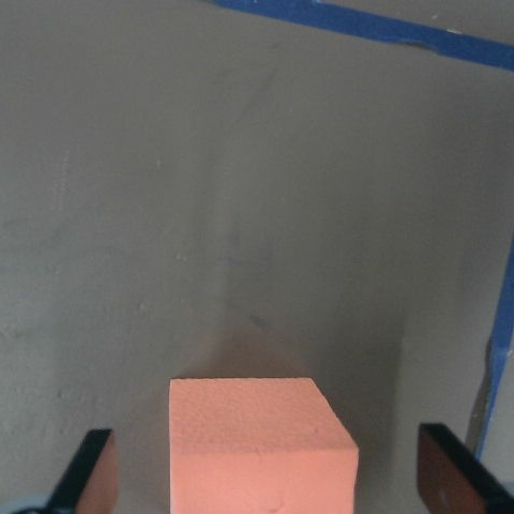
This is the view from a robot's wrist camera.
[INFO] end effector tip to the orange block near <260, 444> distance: 5 millimeters
